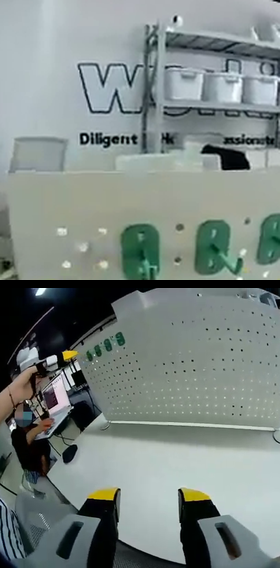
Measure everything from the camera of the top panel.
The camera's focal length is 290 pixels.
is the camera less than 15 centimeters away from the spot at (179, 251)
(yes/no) No
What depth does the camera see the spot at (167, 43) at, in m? 2.540 meters
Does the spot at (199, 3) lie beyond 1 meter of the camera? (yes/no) Yes
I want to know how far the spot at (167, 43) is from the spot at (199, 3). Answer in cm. 66.6 centimeters
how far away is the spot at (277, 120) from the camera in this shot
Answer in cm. 299.7 centimeters
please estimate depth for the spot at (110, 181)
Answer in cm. 17.9 centimeters
